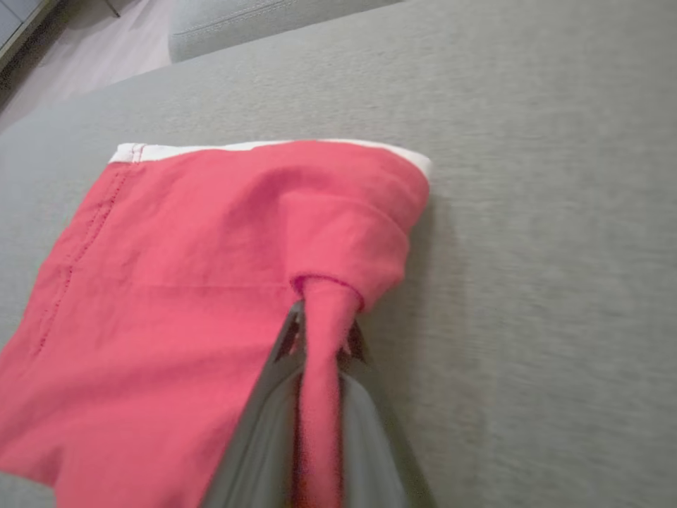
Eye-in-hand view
<question>Quick one: depth of the red cloth near (183, 297)? Answer in centimetres.</question>
<answer>approx. 14.4 cm</answer>
<question>Quick one: depth of the point at (596, 222)? Answer in centimetres.</question>
<answer>approx. 14.3 cm</answer>
<question>Quick one: depth of the point at (493, 429)? Answer in centimetres.</question>
<answer>approx. 11.7 cm</answer>
<question>Quick one: depth of the point at (649, 86)? Answer in centimetres.</question>
<answer>approx. 17.2 cm</answer>
<question>Quick one: depth of the point at (477, 325)? Answer in centimetres.</question>
<answer>approx. 13.3 cm</answer>
